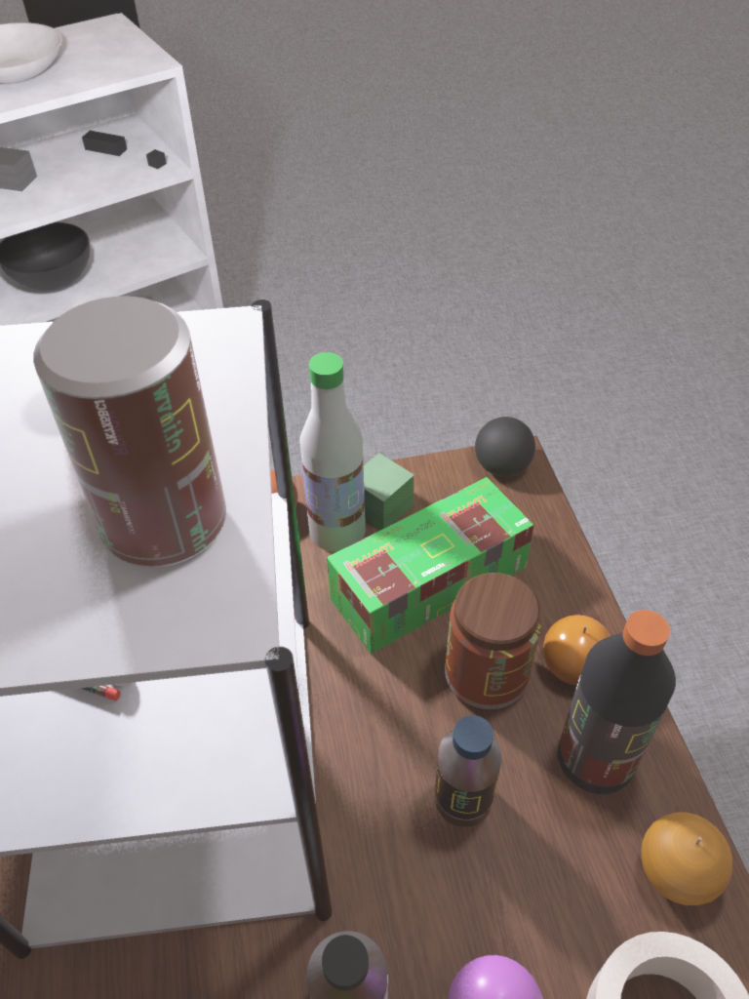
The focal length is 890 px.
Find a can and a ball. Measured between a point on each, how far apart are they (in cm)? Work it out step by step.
Can: pixel (135, 426), depth ≈ 37.3 cm
Ball: pixel (505, 446), depth ≈ 95.5 cm
Difference across the image ≈ 24.3 cm
Depth difference = 95.5 - 37.3 = 58.2 cm
Distance = √(difference across the image² + depth difference²) = √(24.3² + 58.2²) = 63.1 cm
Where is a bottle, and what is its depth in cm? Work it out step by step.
Pixel: (333, 459)
Edges: (301, 455), (362, 448)
Span in pixels = √((362 - 301)² + (455 - 448)²) = 61 px
Actual span ≈ 5.8 cm
Depth = focal length × actual span / span in pixels = 890 × 5.8 / 61 = 84.6 cm
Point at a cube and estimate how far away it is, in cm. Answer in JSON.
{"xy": [386, 491], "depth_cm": 92.5}
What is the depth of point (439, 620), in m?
0.88
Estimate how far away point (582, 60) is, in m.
3.13
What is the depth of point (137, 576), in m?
0.45
